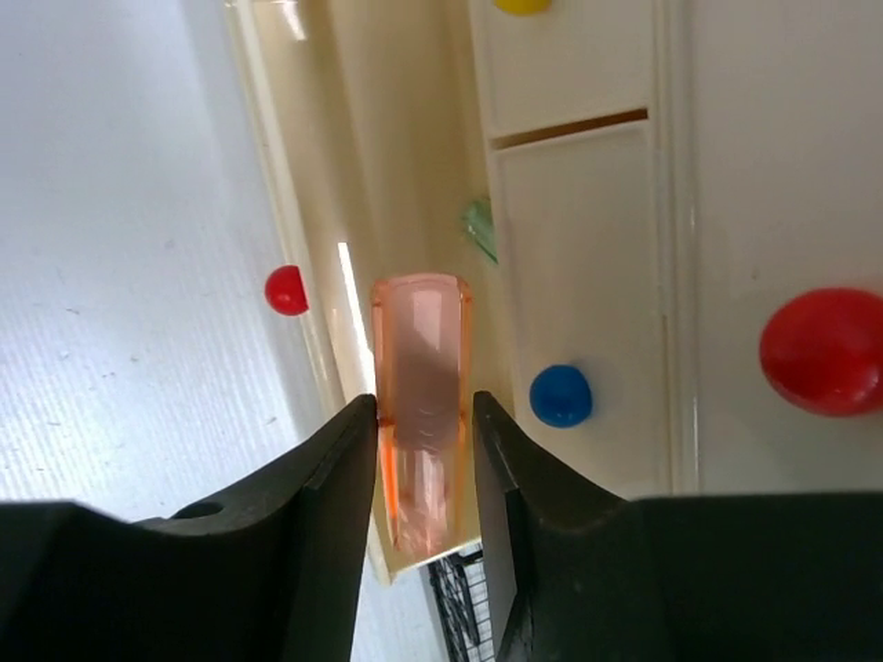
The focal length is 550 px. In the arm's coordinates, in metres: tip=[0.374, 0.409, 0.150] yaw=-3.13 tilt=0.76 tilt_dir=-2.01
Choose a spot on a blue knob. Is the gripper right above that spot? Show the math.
Blue knob: pixel (559, 389)
Where the gripper would land: (425, 405)
Gap right in the picture ~ 0.039 m
Gap up in the picture ~ 0.002 m
Picture right, in the arm's axes = (cos(yaw), sin(yaw)) = (cos(-3.13), sin(-3.13)) = (-1.000, -0.012)
Picture up, in the arm's axes = (-sin(yaw), cos(yaw)) = (0.012, -1.000)
Move = gap right * picture right + gap up * picture up = 0.039 * (-1.000, -0.012) + 0.002 * (0.012, -1.000) = (-0.039, -0.002) m
Goal = tip + move = (0.374, 0.409) + (-0.039, -0.002) = (0.335, 0.407) m
Distance to move = sqrt((-0.039)**2 + (-0.002)**2) = 0.039 m
Lined up (within 0.02 m)? 0.039 >= 0.02, so no
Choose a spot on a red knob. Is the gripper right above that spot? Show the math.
Red knob: pixel (822, 338)
Where the gripper would land: (425, 405)
Gap right in the picture ~ 0.029 m
Gap up in the picture ~ 0.033 m
Picture right, in the arm's axes = (cos(yaw), sin(yaw)) = (cos(-3.13), sin(-3.13)) = (-1.000, -0.012)
Picture up, in the arm's axes = (-sin(yaw), cos(yaw)) = (0.012, -1.000)
Move = gap right * picture right + gap up * picture up = 0.029 * (-1.000, -0.012) + 0.033 * (0.012, -1.000) = (-0.029, -0.033) m
Goal = tip + move = (0.374, 0.409) + (-0.029, -0.033) = (0.345, 0.376) m
Distance to move = sqrt((-0.029)**2 + (-0.033)**2) = 0.044 m
Lined up (within 0.02 m)? 0.044 >= 0.02, so no
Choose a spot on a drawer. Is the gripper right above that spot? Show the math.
Drawer: pixel (569, 62)
Where the gripper would land: (425, 405)
Gap right in the picture ~ 0.032 m
Gap up in the picture ~ 0.087 m
Picture right, in the arm's axes = (cos(yaw), sin(yaw)) = (cos(-3.13), sin(-3.13)) = (-1.000, -0.012)
Picture up, in the arm's axes = (-sin(yaw), cos(yaw)) = (0.012, -1.000)
Move = gap right * picture right + gap up * picture up = 0.032 * (-1.000, -0.012) + 0.087 * (0.012, -1.000) = (-0.031, -0.087) m
Goal = tip + move = (0.374, 0.409) + (-0.031, -0.087) = (0.343, 0.322) m
Distance to move = sqrt((-0.031)**2 + (-0.087)**2) = 0.092 m
Lined up (within 0.02 m)? 0.092 >= 0.02, so no
